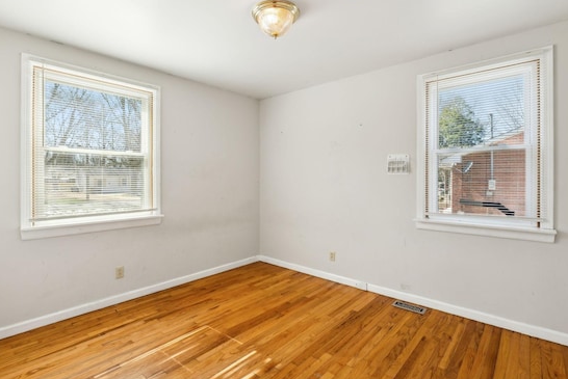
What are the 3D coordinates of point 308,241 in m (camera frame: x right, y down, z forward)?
(0.32, 0.70, 4.08)

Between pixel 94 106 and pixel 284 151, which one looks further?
pixel 284 151

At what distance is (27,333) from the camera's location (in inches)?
95.8

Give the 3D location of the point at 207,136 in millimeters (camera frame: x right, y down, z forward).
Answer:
(-1005, -699, 3858)

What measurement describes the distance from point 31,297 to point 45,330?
0.30 metres

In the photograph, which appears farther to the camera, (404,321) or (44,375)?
(404,321)

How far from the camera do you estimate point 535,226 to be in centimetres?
258

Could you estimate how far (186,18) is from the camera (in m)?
2.22

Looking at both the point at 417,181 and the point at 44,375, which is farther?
the point at 417,181

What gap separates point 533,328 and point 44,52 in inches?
187

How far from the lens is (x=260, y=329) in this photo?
8.60 ft

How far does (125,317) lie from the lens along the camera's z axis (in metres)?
2.78

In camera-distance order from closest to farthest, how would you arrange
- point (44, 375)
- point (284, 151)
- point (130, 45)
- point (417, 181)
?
point (44, 375) < point (130, 45) < point (417, 181) < point (284, 151)

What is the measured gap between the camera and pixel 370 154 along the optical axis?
345 centimetres

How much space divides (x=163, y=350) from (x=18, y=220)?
1614 millimetres

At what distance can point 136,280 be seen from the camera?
10.5 ft

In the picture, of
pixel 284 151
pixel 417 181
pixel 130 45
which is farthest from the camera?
pixel 284 151

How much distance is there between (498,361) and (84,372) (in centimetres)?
288

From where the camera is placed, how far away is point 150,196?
3349 millimetres

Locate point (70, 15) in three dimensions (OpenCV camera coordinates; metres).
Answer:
(-1.60, -1.31, 2.14)

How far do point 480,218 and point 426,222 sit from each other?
17.9 inches

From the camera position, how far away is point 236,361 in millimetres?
2164

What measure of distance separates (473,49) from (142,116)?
3.40 metres
